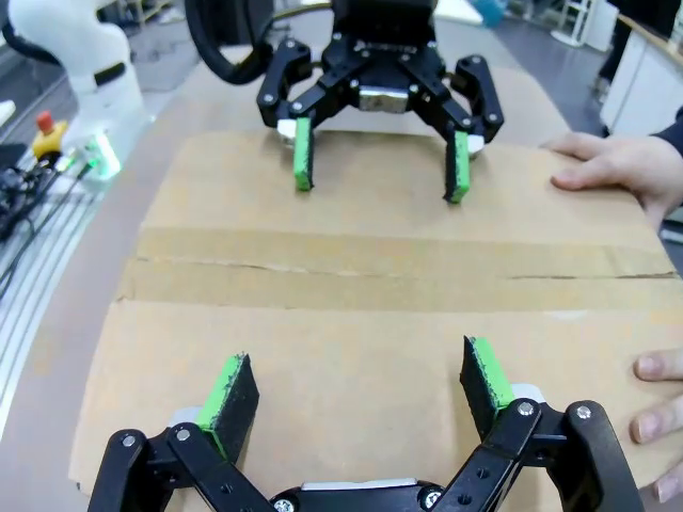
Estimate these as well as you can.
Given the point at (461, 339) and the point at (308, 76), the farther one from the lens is the point at (308, 76).
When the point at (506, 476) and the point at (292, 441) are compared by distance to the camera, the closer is the point at (506, 476).
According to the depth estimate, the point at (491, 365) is 12 cm from the camera.
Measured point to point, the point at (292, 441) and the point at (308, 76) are 23 cm apart.
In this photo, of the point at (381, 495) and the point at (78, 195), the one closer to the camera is the point at (381, 495).
